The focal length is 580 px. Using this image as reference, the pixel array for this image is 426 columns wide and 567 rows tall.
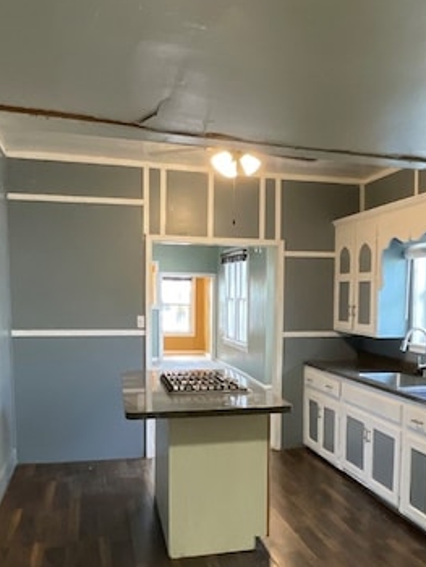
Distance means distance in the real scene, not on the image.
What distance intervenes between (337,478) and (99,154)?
3.40 m

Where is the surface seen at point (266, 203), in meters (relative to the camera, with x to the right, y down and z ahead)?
(0.54, -0.73, 5.61)

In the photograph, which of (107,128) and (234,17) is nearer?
(234,17)

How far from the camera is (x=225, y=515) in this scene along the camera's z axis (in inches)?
129

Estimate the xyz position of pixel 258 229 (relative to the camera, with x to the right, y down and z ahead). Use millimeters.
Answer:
(462, -482, 5596)

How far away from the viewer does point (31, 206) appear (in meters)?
5.19

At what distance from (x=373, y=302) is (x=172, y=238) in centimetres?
187

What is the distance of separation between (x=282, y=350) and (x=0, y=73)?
410cm

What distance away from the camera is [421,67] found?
1.65 m

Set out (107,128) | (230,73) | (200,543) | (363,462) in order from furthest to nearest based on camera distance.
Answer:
1. (363,462)
2. (200,543)
3. (107,128)
4. (230,73)

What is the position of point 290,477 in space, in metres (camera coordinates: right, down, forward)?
(0.67, 1.65, 4.72)

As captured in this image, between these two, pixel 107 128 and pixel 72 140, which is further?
pixel 72 140

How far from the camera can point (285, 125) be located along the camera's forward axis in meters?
2.29

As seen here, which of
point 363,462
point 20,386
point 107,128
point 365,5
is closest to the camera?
point 365,5

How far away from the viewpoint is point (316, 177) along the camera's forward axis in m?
5.67

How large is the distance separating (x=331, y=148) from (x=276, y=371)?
10.9 feet

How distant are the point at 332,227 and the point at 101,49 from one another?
4326mm

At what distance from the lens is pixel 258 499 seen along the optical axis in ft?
10.9

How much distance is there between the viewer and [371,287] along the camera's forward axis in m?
4.96

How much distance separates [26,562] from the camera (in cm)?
326

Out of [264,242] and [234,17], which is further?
[264,242]

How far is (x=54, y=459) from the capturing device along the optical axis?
5136 mm

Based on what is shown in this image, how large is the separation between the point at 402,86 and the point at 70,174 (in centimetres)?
388
